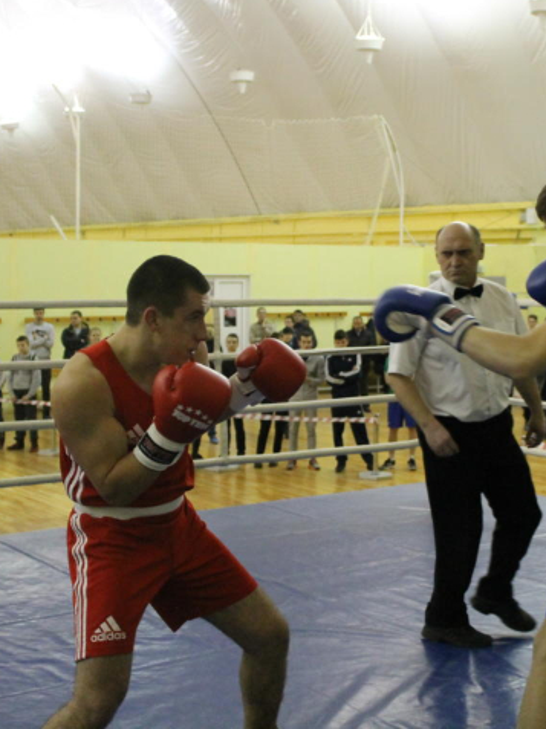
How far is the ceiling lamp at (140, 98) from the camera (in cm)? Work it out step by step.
Edges: (129, 97), (152, 97)
True size ≈ 35.9 cm
Size in pixels = 152 - 129 = 23 px
Focal length ≈ 1000 px
Distance = focal length * true size / size in pixels = 1000 * 35.9 / 23 = 1560.9 cm
